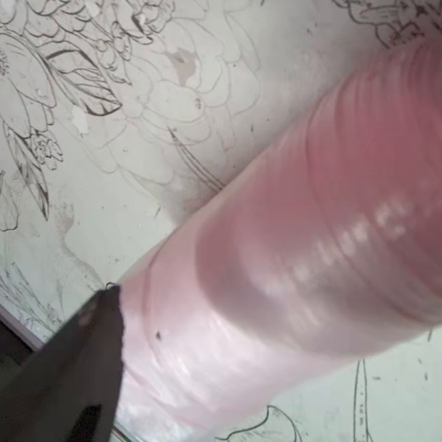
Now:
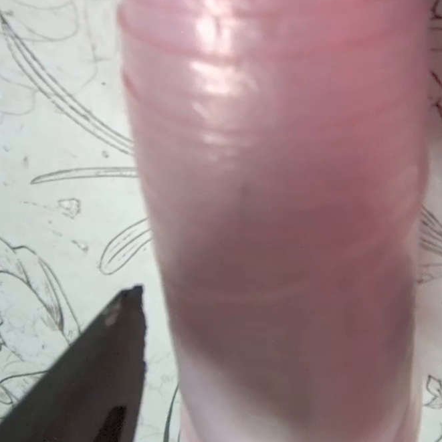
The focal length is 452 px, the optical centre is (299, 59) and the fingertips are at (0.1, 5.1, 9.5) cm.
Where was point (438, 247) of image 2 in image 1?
out of view
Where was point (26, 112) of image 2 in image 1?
[196, 197]
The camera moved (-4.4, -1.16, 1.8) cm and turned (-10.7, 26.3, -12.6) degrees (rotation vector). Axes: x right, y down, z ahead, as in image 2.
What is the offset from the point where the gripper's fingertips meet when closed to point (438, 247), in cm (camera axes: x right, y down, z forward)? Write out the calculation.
In image 1: out of view, so can't triangulate
Depth ≈ 11.4 cm
Right of the camera ≈ 3.5 cm
Down from the camera ≈ 4.4 cm
From the fingertips = (right, down, depth) − fingertips = (3.5, 4.4, 11.4) − (0.1, 5.1, 9.5) = (3.4, -0.7, 1.9) cm
Between the fingers? no
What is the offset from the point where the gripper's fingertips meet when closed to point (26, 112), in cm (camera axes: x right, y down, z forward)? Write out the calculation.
In image 1: (196, 197)
Lens distortion: small
Corrected for the turn = (196, 197) rotated by (10.7, -26.3, 12.6) degrees = (-85, 74)
Shift in x = -85 − 26 = -111 px
Pixels from centre = -85 − 299 = -384 px
Depth = (focal length × move right − pixels from centre × move ahead) / shift = (452 × (-4.4) − (-384) × 1.8) / (-111) = (-1988.8 − (-691.2)) / (-111) = -1297.6 / (-111) = 11.7 cm
Right of the camera = (x − centre x) × depth / focal length = (26 − 299) × 11.7 / 452 = -7.1 cm
Down from the camera = (y − centre y) × depth / focal length = (112 − 59) × 11.7 / 452 = 1.4 cm
From the fingertips = (right, down, depth) − fingertips = (-7.1, 1.4, 11.7) − (0.1, 5.1, 9.5) = (-7.2, -3.7, 2.2) cm
Between the fingers? no
